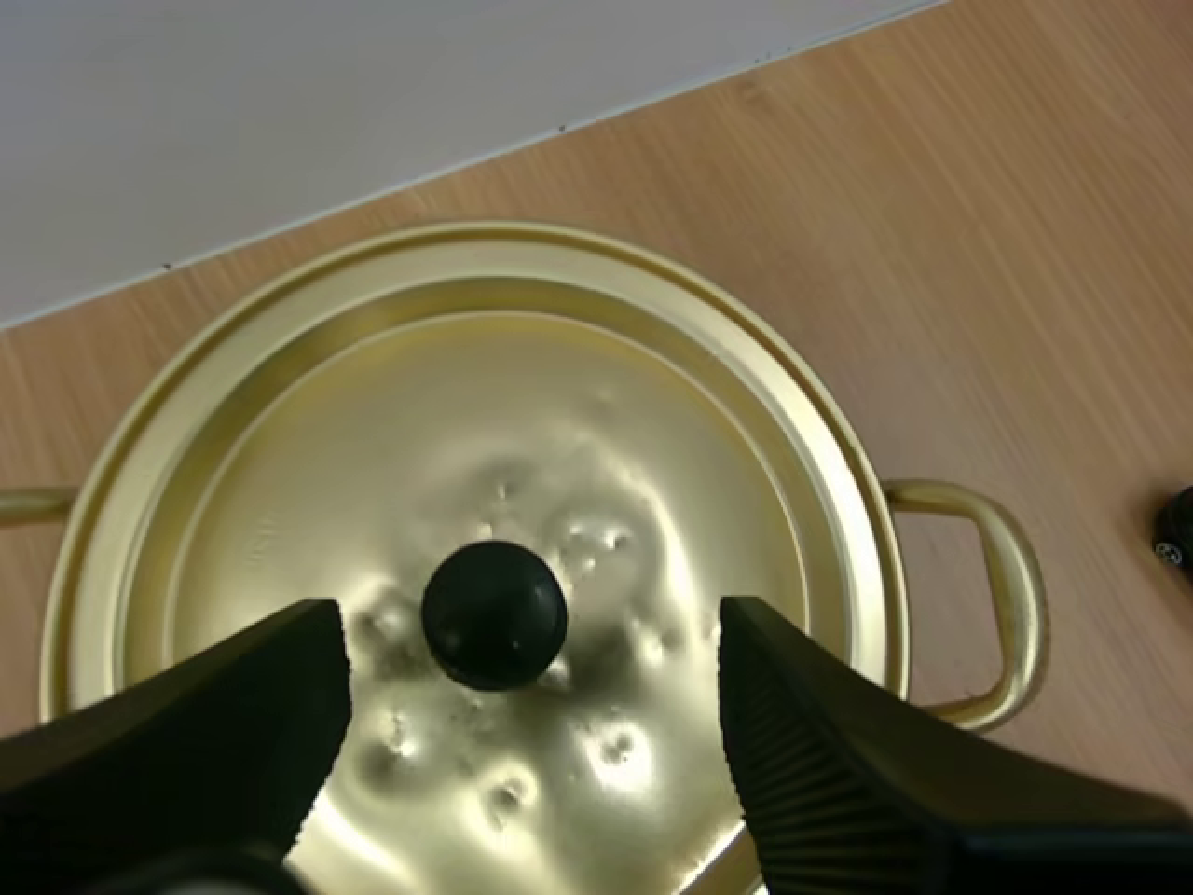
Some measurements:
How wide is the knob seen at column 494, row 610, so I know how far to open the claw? 0.025 m
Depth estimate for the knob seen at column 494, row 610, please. 0.124 m
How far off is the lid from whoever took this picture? 0.162 m
